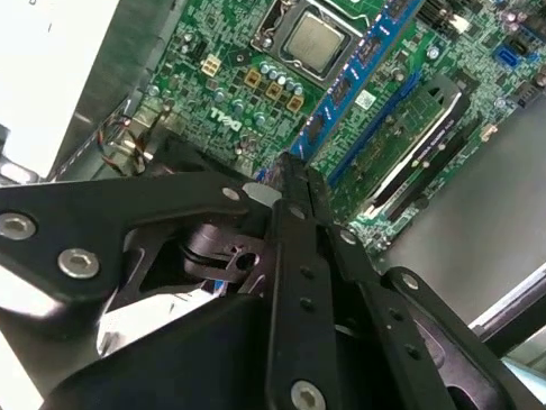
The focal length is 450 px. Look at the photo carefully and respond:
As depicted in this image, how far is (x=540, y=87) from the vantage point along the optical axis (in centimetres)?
32.0

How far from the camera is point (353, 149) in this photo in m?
0.35

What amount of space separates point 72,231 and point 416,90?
0.915 ft

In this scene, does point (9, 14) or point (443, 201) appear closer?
point (9, 14)

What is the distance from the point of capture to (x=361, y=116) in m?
0.34

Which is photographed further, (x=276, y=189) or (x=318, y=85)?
(x=318, y=85)

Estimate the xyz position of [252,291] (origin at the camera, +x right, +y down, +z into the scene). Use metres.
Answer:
(-0.005, 0.020, 0.102)

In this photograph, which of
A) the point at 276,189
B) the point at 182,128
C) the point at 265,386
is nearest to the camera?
the point at 265,386

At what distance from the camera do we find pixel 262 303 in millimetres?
90

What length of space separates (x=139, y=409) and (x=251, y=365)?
0.069 ft

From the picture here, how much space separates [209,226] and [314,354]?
47mm

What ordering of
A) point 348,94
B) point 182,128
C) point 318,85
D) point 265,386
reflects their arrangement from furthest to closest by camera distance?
point 182,128 > point 318,85 > point 348,94 > point 265,386

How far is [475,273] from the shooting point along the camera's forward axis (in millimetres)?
282

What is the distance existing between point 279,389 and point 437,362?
2.42 inches

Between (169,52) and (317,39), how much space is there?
107 mm

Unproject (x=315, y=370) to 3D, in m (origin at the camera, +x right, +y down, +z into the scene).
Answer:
(0.007, 0.027, 0.071)

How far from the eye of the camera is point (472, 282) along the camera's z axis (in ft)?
0.92

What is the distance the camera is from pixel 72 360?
0.07 m

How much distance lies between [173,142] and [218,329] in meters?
0.23

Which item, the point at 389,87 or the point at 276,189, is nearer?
the point at 276,189

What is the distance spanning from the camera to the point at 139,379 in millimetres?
63

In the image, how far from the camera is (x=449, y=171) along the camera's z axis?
36.5 cm

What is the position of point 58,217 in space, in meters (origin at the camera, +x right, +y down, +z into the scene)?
(-0.039, 0.002, 0.080)
